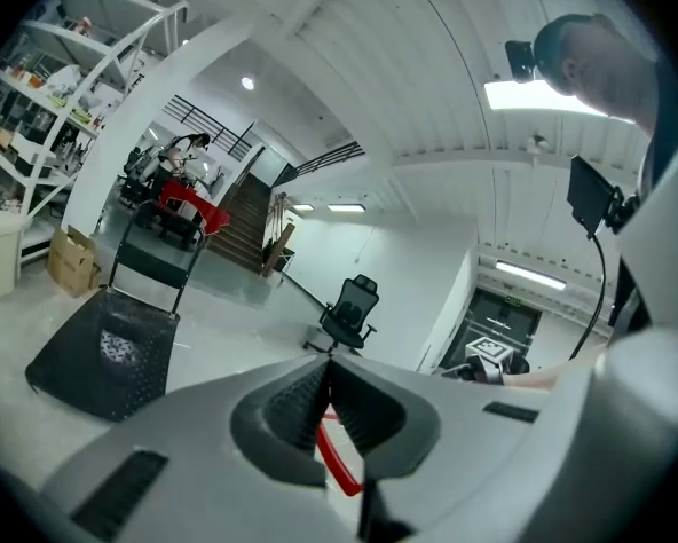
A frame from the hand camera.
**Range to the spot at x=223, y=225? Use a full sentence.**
The spot at x=223, y=225 has a depth from the camera of 2135 mm.

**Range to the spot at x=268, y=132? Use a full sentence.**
The spot at x=268, y=132 has a depth from the camera of 6238 mm.

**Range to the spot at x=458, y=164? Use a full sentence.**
The spot at x=458, y=164 has a depth from the camera of 1486 mm.

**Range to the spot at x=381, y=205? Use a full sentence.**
The spot at x=381, y=205 has a depth from the camera of 3581 mm.

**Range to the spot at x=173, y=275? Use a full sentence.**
The spot at x=173, y=275 has a depth from the camera of 853 mm.

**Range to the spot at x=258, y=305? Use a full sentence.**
The spot at x=258, y=305 has a depth from the camera of 1855 mm.

